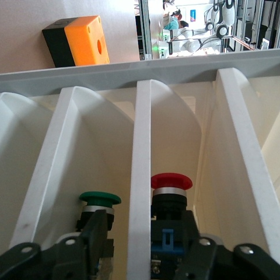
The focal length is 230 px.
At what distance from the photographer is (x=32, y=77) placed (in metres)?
0.207

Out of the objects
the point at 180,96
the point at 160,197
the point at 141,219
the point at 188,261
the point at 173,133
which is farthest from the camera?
the point at 173,133

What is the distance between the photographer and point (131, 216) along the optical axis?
0.129 m

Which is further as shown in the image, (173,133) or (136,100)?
(173,133)

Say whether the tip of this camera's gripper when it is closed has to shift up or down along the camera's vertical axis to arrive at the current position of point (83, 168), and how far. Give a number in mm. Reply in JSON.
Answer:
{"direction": "up", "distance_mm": 37}

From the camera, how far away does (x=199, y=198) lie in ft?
1.016

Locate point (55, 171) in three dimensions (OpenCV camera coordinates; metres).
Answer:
(-0.057, 0.021, 0.158)

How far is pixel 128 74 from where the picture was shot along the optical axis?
0.648ft

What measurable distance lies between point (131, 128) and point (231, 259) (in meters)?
0.167

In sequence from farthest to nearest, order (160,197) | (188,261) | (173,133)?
(173,133), (160,197), (188,261)

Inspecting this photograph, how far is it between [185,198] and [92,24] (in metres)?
0.280

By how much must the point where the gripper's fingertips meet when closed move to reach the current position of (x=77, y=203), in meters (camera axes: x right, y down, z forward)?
(-0.058, -0.008, 0.038)

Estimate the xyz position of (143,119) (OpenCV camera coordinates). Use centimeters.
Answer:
(0.3, -1.5, 17.2)

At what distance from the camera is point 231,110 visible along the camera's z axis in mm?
151

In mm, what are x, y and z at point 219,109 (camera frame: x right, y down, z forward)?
(66, -25, 183)

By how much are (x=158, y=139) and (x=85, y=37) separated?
0.609 feet

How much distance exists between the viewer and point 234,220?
0.150 meters

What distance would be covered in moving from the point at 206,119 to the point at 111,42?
0.530 metres

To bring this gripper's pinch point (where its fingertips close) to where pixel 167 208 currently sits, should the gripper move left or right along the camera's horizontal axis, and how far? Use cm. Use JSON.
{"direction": "right", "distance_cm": 1.9}

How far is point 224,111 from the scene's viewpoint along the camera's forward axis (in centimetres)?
16.8

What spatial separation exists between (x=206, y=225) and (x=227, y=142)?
14.9cm

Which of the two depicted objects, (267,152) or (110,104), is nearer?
(110,104)

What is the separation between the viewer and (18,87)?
212 mm

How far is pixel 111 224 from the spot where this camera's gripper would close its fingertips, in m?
0.055

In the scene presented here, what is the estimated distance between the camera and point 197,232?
0.125m

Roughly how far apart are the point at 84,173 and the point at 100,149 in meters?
0.049
